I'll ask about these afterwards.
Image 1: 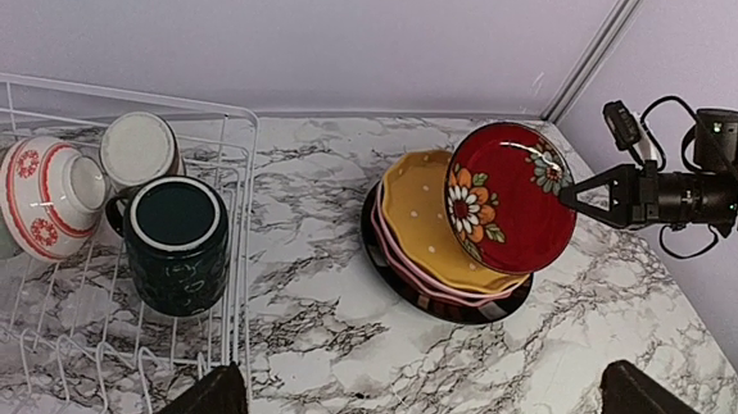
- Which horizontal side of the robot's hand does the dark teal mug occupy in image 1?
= left
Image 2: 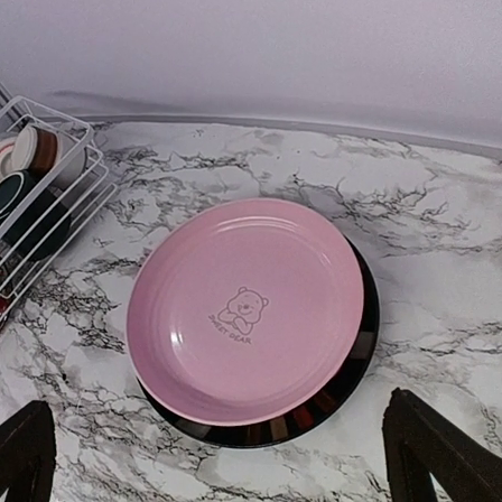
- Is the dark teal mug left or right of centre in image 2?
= left
